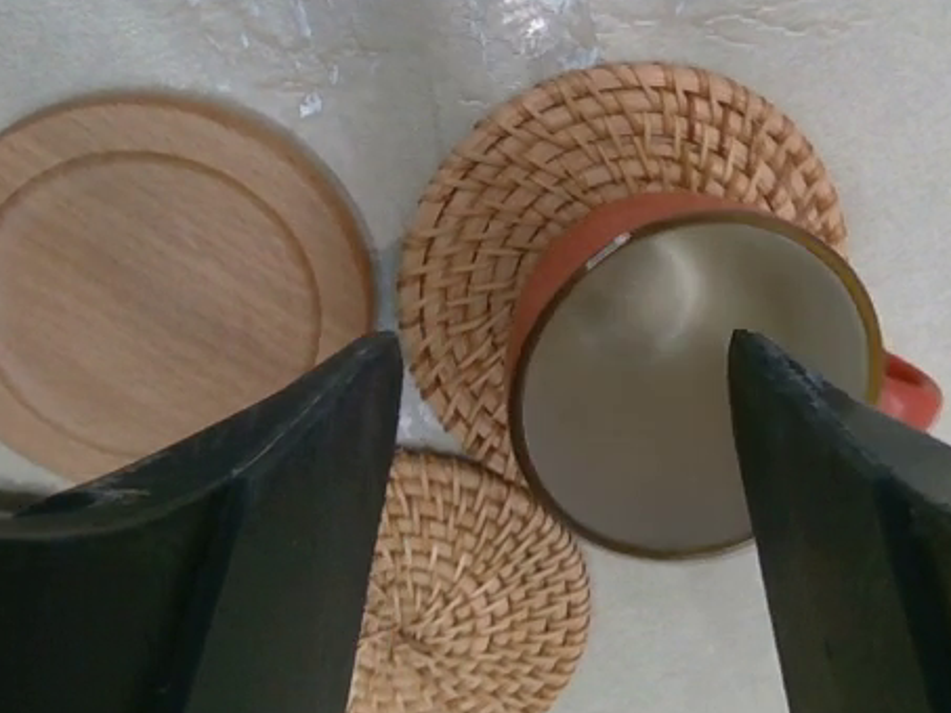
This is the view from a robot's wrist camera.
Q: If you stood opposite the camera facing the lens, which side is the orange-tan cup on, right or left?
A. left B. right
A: A
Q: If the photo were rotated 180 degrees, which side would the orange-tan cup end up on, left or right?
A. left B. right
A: A
